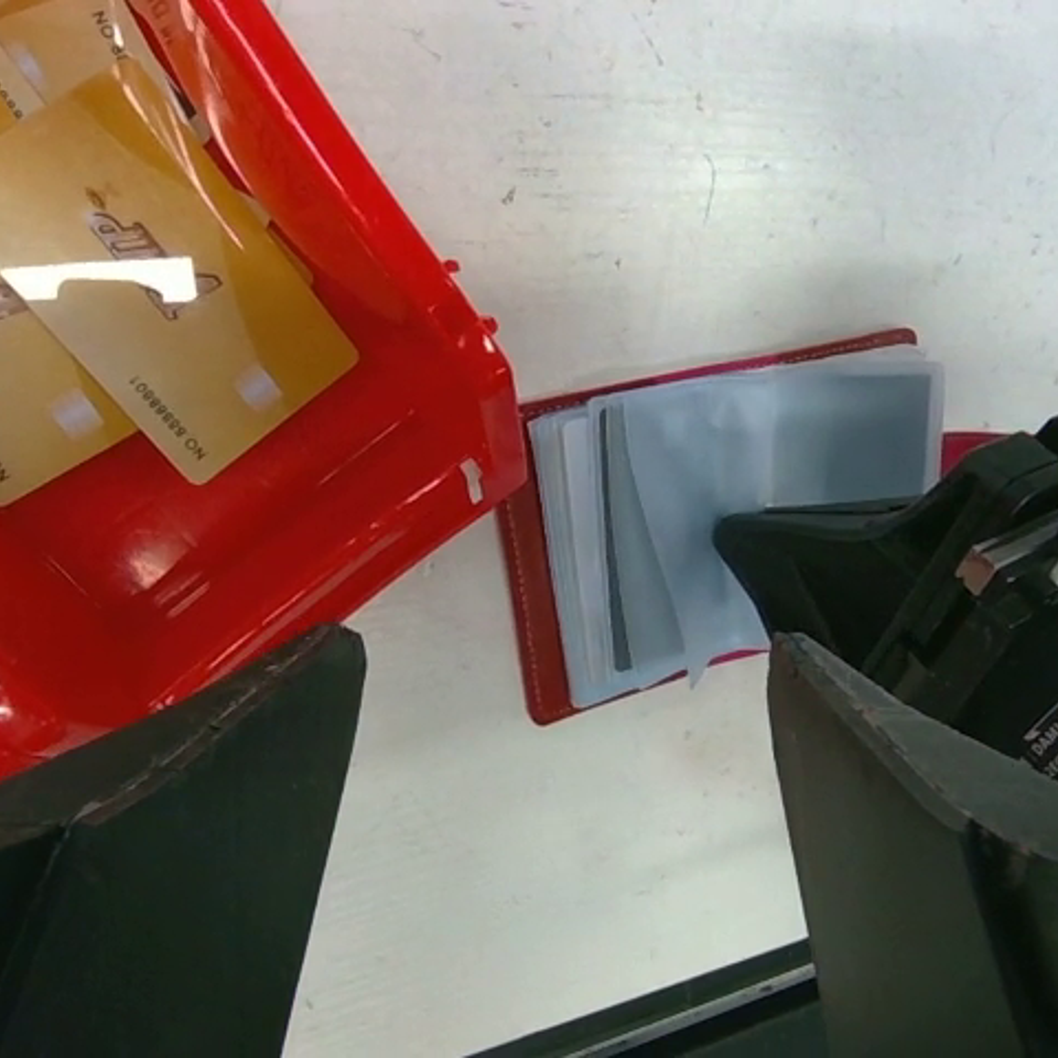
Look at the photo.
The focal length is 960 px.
| distance the red tray at (23, 622) to the gold credit card at (106, 219) (cm) | 9.4 |
| grip width for the gold credit card at (106, 219) (cm) | 5.3 |
| the red tray at (23, 622) range from camera (cm) | 19.6 |
| the gold credit card at (106, 219) camera distance (cm) | 21.9 |
